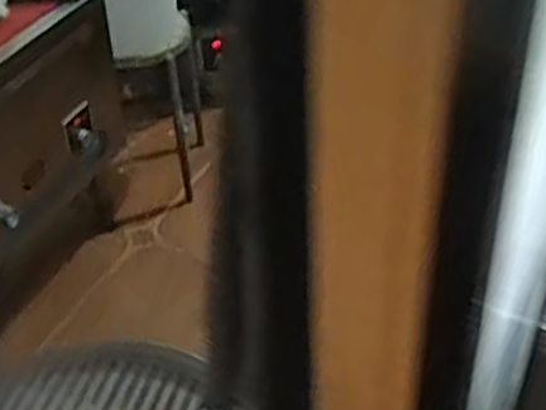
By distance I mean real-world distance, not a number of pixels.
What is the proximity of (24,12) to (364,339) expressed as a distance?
1518 millimetres

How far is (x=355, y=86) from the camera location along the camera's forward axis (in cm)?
37.5

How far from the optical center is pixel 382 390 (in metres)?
0.48

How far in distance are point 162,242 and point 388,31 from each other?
79.41 inches

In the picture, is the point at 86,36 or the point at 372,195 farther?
the point at 86,36

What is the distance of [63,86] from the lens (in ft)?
6.40

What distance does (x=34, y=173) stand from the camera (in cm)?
187.4

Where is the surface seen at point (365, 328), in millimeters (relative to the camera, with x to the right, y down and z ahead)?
(49, 66, 458)

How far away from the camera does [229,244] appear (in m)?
0.50

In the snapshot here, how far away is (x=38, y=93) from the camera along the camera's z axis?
74.25 inches

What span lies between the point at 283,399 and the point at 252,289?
8.4 centimetres

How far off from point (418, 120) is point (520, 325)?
59.1 centimetres

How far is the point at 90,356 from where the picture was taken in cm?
109.1

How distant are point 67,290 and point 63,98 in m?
0.50

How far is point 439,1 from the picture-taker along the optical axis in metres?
0.32

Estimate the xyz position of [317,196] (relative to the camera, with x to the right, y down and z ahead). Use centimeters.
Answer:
(2.2, -0.4, 42.9)

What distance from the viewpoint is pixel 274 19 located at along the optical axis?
1.268ft

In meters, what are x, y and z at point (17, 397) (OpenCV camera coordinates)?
(-0.328, 0.247, 1.089)

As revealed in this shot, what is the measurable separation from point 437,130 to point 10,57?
157.3 centimetres
